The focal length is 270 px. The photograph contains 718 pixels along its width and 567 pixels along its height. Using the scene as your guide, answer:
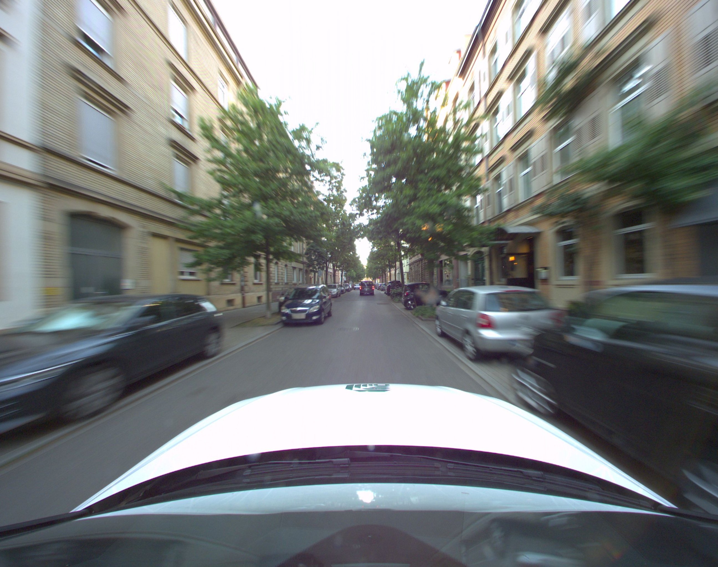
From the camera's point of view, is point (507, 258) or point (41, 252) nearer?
point (41, 252)

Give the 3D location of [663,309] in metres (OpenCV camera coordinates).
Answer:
(2.11, 0.19, 1.90)

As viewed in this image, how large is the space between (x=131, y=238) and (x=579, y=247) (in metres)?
15.1

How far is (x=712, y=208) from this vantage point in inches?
178

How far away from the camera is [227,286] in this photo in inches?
626

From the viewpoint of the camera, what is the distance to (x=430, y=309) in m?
12.3

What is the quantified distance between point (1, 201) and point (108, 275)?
3.33 m

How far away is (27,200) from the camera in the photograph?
664cm

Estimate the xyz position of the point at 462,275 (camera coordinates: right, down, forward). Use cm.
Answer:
(759, -52, 2069)

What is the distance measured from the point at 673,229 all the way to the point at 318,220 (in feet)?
33.9

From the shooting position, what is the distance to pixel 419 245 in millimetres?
13807

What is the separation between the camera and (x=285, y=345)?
700 cm

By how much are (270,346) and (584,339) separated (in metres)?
6.47

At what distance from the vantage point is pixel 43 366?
2.91m

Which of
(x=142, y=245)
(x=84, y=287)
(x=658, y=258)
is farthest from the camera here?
(x=142, y=245)

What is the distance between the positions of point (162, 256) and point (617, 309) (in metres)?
13.8

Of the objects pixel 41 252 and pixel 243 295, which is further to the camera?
pixel 243 295

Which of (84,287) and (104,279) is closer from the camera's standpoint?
(84,287)

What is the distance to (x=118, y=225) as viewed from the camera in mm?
9123

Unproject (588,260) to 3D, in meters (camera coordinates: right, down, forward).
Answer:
(6.52, -0.63, 7.80)

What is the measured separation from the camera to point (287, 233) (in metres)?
11.0

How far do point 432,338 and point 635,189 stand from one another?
5456mm

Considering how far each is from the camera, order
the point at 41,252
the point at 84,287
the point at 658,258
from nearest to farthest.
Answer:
the point at 658,258
the point at 41,252
the point at 84,287
